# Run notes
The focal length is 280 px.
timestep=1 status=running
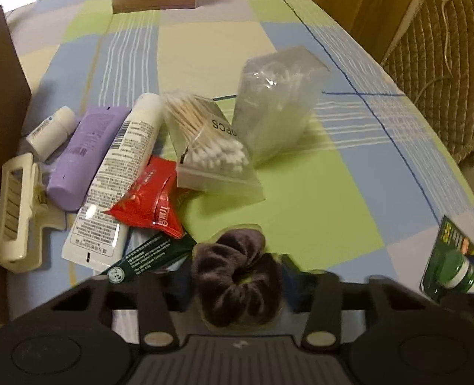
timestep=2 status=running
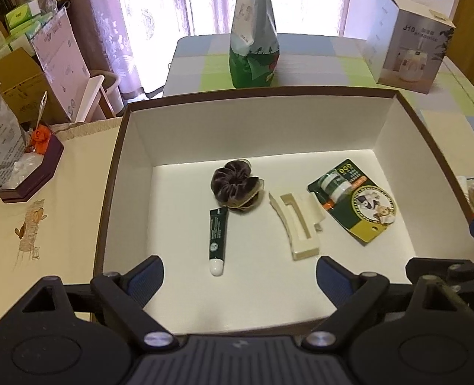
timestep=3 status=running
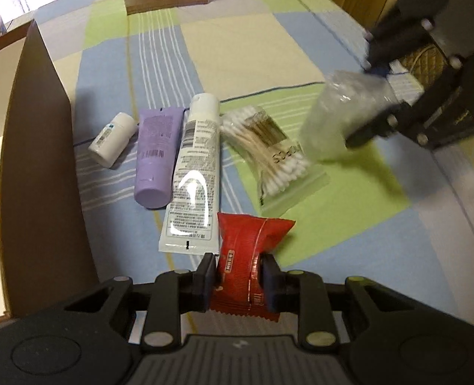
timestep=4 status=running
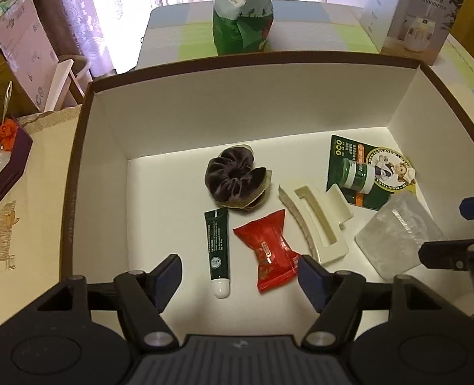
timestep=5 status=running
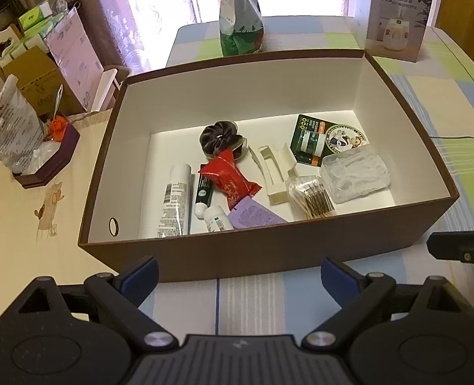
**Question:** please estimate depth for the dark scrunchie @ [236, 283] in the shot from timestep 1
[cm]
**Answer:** I'd say 12.9 cm.

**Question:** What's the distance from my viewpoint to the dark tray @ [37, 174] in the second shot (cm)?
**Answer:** I'd estimate 69.4 cm.

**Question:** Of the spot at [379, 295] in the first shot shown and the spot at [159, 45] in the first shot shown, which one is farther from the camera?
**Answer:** Farther: the spot at [159, 45] in the first shot shown

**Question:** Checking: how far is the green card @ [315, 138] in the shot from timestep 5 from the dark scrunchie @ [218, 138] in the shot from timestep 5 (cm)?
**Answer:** Close to 12.9 cm.

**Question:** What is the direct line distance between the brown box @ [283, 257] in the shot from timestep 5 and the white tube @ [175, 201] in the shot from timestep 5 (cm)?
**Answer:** Roughly 15.1 cm.

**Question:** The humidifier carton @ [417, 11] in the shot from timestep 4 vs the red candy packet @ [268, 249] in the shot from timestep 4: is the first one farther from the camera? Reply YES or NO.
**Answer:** YES.

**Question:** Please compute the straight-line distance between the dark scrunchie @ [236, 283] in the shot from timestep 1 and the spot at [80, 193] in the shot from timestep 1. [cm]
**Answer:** I get 12.0 cm.

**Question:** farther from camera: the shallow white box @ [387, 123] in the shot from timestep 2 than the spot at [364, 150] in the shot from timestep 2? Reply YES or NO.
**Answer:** NO.

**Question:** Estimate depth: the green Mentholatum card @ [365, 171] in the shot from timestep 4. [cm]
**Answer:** About 25.9 cm from the camera.

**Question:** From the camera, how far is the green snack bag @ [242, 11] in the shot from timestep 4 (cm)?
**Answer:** Depth: 30.1 cm.

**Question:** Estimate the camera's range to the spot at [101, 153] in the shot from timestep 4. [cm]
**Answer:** 21.7 cm from the camera.

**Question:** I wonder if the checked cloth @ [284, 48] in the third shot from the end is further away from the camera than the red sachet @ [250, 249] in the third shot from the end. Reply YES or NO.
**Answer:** YES.

